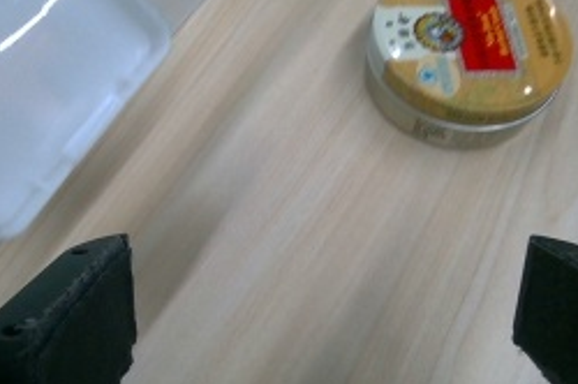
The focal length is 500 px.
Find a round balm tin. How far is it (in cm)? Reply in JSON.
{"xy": [470, 35], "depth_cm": 17.3}
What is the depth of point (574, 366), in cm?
8.2
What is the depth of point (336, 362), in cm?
15.5
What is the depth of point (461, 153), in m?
0.184
